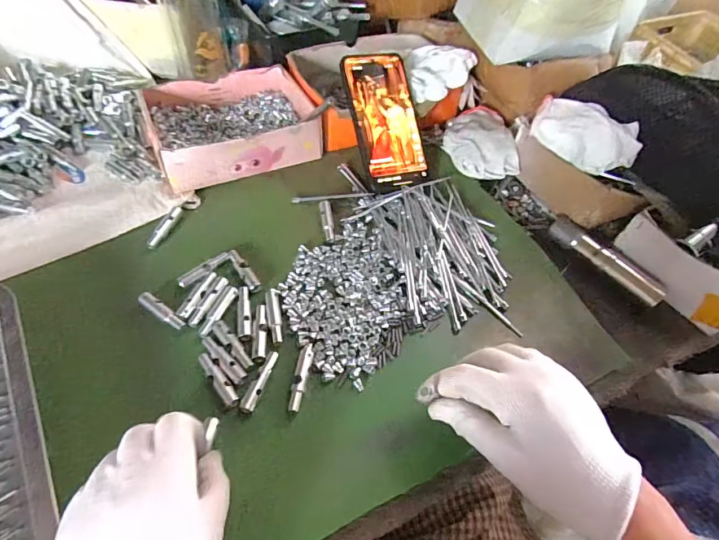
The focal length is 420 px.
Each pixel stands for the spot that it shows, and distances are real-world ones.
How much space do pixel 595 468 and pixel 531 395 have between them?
0.157 ft

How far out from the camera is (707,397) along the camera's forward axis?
0.513m

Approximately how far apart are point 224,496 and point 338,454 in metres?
0.085

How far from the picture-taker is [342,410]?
1.099ft

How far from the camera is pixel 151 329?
14.19 inches

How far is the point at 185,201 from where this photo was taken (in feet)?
1.461

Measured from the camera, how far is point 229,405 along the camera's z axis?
323 millimetres

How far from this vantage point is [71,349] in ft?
1.135

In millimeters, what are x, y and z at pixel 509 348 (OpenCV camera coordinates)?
(107, 56, 300)

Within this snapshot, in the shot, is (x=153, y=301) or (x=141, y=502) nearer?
(x=141, y=502)

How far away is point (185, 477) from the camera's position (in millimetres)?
247

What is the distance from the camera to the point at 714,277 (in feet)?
1.216

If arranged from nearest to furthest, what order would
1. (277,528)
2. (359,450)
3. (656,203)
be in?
1. (277,528)
2. (359,450)
3. (656,203)

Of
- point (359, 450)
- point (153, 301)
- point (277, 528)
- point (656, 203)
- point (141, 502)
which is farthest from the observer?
point (656, 203)

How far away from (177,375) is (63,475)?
0.095 meters

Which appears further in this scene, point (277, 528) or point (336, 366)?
point (336, 366)

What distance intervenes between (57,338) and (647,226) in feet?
1.754

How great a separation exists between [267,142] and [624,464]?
41.1 centimetres

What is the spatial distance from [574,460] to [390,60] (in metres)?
0.434

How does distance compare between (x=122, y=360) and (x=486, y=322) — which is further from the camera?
(x=486, y=322)

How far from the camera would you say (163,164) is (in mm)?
422

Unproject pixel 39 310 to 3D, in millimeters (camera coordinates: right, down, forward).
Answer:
(-270, 34, 356)

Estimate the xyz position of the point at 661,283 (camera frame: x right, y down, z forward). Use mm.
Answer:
(292, 13, 409)
